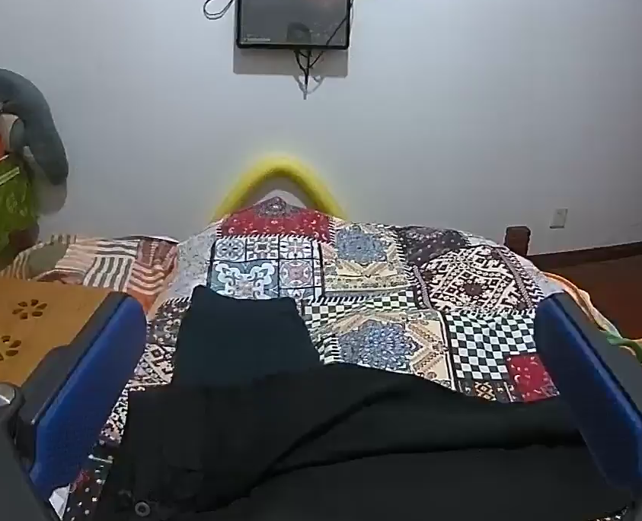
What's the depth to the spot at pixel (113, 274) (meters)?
That's 1.070 meters.
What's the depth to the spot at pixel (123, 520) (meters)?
That's 0.394 meters.
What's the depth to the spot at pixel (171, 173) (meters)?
That's 1.718 meters.
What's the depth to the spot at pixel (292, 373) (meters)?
That's 0.572 meters.
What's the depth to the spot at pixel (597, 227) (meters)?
That's 2.073 meters.
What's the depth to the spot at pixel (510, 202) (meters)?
That's 1.938 meters.
